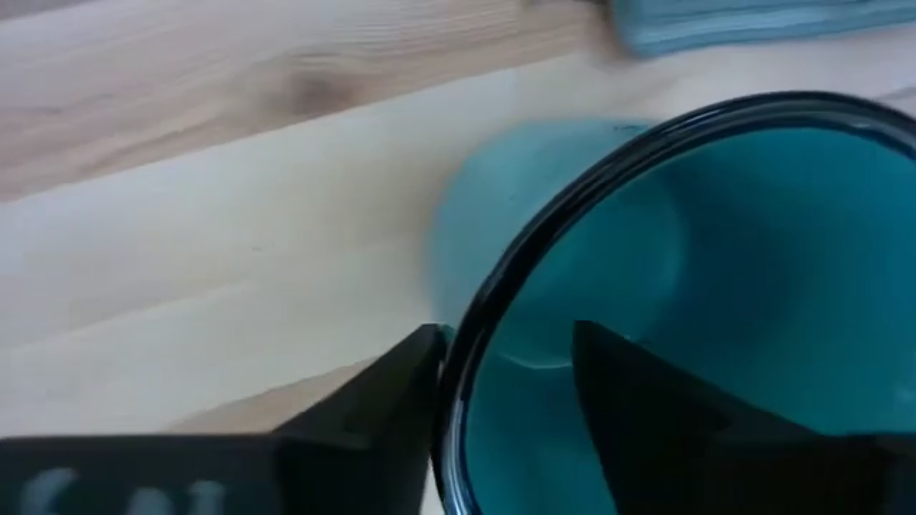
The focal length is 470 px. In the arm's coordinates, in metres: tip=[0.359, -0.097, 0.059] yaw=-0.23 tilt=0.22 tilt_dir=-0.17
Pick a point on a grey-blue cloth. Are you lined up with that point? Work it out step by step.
Grey-blue cloth: at (663, 26)
Going straight down, the gripper lands at: (450, 255)
Offset right in the image: about 0.068 m
Offset up in the image: about 0.077 m
Image right, in the arm's axes = (cos(yaw), sin(yaw)) = (cos(-0.23), sin(-0.23)) = (0.974, -0.228)
Image up, in the arm's axes = (-sin(yaw), cos(yaw)) = (0.228, 0.974)
Move = offset right * image right + offset up * image up = 0.068 * (0.974, -0.228) + 0.077 * (0.228, 0.974) = (0.084, 0.059) m
New position = tip + move = (0.359, -0.097) + (0.084, 0.059) = (0.443, -0.038) m
Distance to move = sqrt(0.084^2 + 0.059^2) = 0.103 m
Lined up (within 0.02 m)? 0.103 >= 0.02, so no
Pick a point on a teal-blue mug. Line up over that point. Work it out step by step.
Teal-blue mug: at (707, 231)
Going straight down, the gripper lands at: (450, 255)
Offset right in the image: about 0.080 m
Offset up in the image: about 0.013 m
Image right, in the arm's axes = (cos(yaw), sin(yaw)) = (cos(-0.23), sin(-0.23)) = (0.974, -0.228)
Image up, in the arm's axes = (-sin(yaw), cos(yaw)) = (0.228, 0.974)
Move = offset right * image right + offset up * image up = 0.080 * (0.974, -0.228) + 0.013 * (0.228, 0.974) = (0.081, -0.006) m
New position = tip + move = (0.359, -0.097) + (0.081, -0.006) = (0.440, -0.103) m
Distance to move = sqrt(0.081^2 + (-0.006)^2) = 0.081 m
Lined up to begin with (within 0.02 m)? 0.081 >= 0.02, so no
